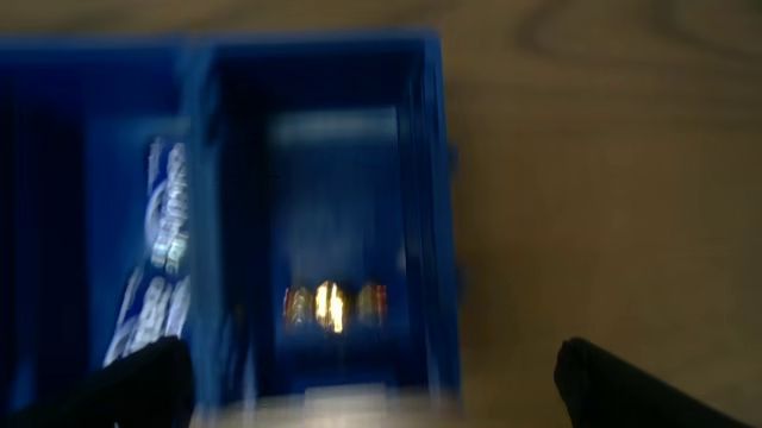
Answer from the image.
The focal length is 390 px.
Q1. Which way is the blue plastic three-compartment tray at <435, 214> from the fingertips, left or right, and how far? Reply in plain English.
A1. 2.1 centimeters to the right to line up with the blue plastic three-compartment tray at <435, 214>.

Q2. Tell me the sideways distance I'd have to cover to line up with the gold foil-wrapped candy at <335, 304>. Reply in plain English.
A2. 2.7 centimeters to the left, approximately.

Q3. find the forward offset of the gold foil-wrapped candy at <335, 304> from the fingertips along the gripper's axis
Reply in plain English.
A3. 10.2 centimeters from the fingertips.

Q4. How much more must the gripper move forward for its fingers to be level with the blue plastic three-compartment tray at <435, 214>? Reply in plain English.
A4. Around 6.7 centimeters to go.

